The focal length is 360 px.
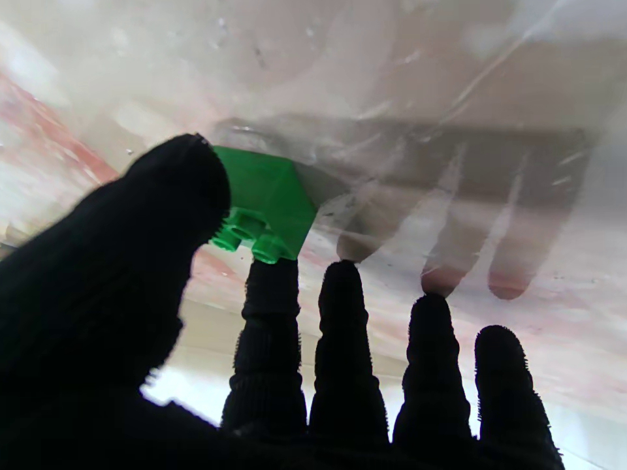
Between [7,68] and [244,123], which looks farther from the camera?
[7,68]

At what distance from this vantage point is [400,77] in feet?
0.242

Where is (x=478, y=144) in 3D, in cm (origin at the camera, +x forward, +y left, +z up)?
(8.1, -3.8, 2.1)

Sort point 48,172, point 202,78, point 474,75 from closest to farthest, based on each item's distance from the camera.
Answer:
point 474,75, point 202,78, point 48,172

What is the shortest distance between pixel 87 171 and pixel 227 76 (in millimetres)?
138

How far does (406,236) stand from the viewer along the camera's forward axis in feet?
0.429

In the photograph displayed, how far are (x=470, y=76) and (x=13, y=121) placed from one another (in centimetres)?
19.7

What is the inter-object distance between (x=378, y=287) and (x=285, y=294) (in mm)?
71

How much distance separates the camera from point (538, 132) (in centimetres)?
7.2

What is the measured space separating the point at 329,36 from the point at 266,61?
0.018 m

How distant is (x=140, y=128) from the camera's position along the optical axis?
13.3cm

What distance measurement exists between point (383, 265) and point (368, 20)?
0.112m

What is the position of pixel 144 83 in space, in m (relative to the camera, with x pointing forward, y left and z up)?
(0.108, 0.049, 0.044)

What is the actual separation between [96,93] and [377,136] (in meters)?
0.096

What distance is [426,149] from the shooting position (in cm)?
8.9

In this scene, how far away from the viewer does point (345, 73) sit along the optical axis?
3.08 inches

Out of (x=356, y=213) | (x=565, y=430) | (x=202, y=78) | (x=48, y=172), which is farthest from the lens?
(x=565, y=430)

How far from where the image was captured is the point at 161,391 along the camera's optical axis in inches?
16.21

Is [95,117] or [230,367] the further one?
[230,367]

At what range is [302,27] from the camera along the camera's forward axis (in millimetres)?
72

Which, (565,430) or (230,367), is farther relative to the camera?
(230,367)

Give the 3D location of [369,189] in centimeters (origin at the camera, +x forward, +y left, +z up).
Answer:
(11.3, -1.8, 1.4)

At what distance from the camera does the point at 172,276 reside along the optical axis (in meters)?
0.063
